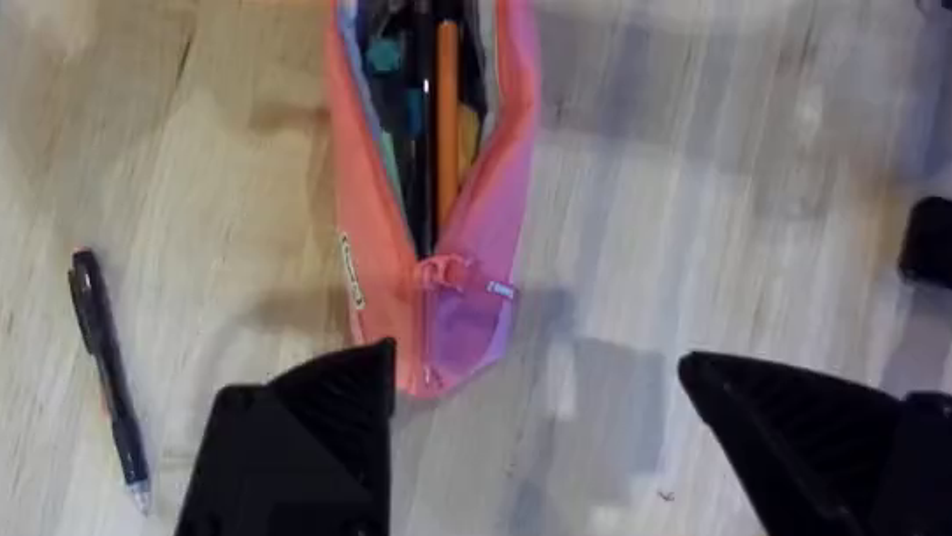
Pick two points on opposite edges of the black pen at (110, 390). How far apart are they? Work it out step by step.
Actual size ~ 14.1 cm
Edge pixels: (79, 252), (138, 509)
Size in pixels = sqrt((138 - 79)**2 + (509 - 252)**2) = 264 px
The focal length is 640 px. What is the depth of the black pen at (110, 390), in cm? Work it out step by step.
Depth = focal length * actual size / size in pixels = 640 * 14.1 / 264 = 34.2 cm
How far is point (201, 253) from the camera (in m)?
0.352
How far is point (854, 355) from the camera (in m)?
0.342
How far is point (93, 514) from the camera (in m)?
0.343
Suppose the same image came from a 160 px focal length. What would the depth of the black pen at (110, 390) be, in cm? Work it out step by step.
Depth = focal length * actual size / size in pixels = 160 * 14.1 / 264 = 8.5 cm
